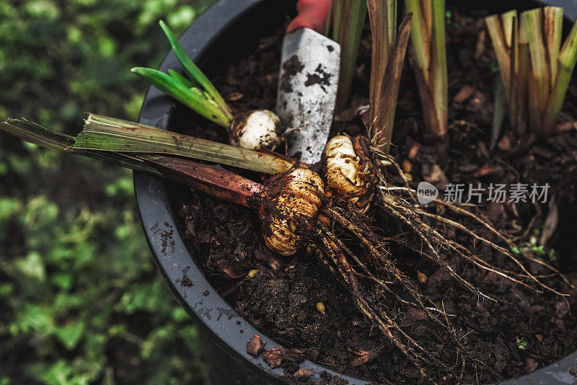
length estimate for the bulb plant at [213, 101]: 0.141 metres.
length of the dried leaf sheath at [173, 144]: 0.175 metres.
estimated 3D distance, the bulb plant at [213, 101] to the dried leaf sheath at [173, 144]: 0.067 metres.
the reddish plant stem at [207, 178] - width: 0.021 metres.
